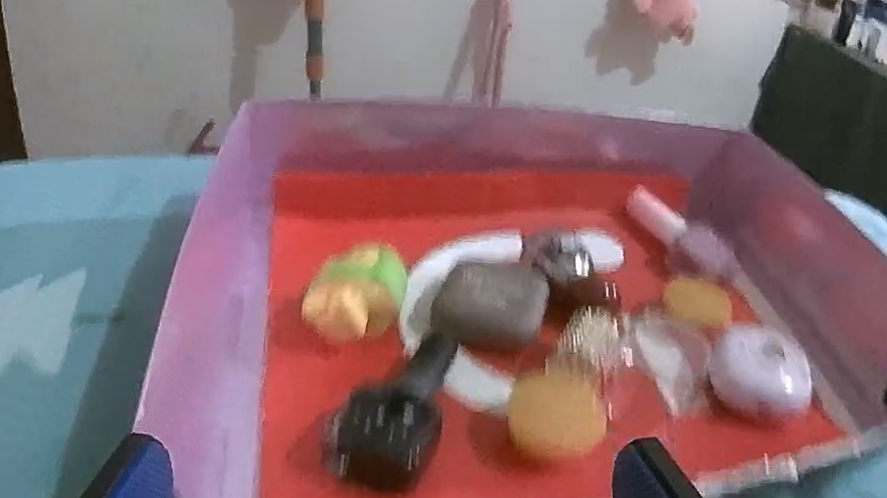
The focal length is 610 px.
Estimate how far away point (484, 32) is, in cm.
118.2
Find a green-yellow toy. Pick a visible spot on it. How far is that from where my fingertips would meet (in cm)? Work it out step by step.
Where the fingertips would meet: pixel (387, 435), depth: about 13.1 cm
Green-yellow toy: pixel (352, 300), depth: about 24.0 cm
Forward = object depth - fingertip depth = 24.0 - 13.1 = 10.9 cm
Right of the fingertips: about -1.4 cm
Down from the fingertips: about -2.6 cm
Total distance = sqrt(forward^2 + right^2 + down^2) = sqrt(10.9^2 + (-1.4)^2 + (-2.6)^2) = 11.3 cm
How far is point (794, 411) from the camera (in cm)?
21.3
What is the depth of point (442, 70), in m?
1.226
